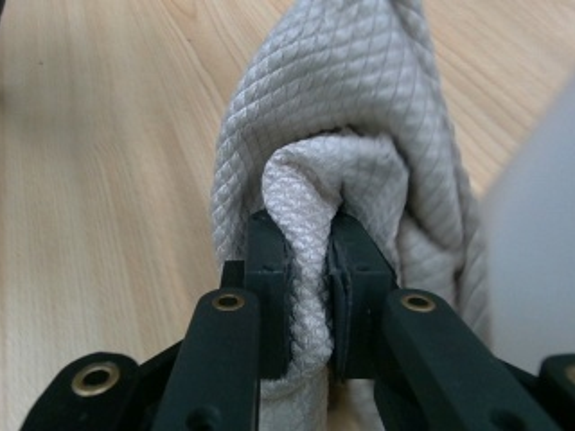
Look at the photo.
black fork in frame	0.
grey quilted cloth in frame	1.
